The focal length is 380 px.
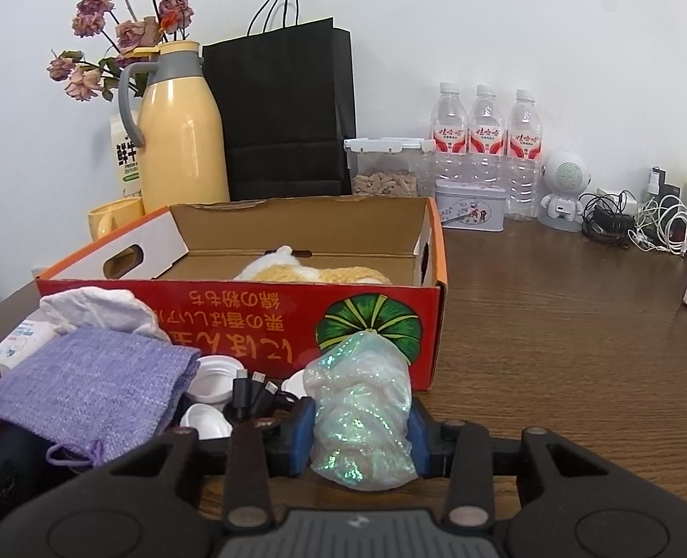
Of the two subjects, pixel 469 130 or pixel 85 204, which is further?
pixel 85 204

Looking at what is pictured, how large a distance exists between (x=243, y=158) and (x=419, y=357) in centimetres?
51.2

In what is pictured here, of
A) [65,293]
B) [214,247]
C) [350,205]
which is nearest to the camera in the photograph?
[65,293]

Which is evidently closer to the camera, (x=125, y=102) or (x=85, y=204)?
(x=125, y=102)

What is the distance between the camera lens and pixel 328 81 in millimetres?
505

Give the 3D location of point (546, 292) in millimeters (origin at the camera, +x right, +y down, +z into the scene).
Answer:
(201, 10, 335)

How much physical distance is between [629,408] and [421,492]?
0.154 metres

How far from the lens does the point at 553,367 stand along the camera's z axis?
0.747 feet

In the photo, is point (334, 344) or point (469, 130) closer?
point (334, 344)

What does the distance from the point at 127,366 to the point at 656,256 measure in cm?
66.8

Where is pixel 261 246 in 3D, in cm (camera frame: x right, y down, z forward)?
(-9.9, -4.0, 44.6)

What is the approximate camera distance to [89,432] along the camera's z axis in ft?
0.436

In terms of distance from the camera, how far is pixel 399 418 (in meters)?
0.120

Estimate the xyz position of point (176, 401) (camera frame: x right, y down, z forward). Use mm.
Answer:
(-87, 61, 173)

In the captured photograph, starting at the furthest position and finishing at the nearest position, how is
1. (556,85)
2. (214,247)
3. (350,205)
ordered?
(556,85) > (214,247) > (350,205)

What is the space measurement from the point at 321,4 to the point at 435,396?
67.7 cm

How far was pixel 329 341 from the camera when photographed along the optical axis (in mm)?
210

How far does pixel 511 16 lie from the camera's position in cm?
48.4

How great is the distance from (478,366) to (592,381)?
0.085m

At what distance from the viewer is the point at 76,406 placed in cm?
14.3

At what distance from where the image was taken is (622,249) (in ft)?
1.521

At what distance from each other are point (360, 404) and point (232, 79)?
24.05 inches

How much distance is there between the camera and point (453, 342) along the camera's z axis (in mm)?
265
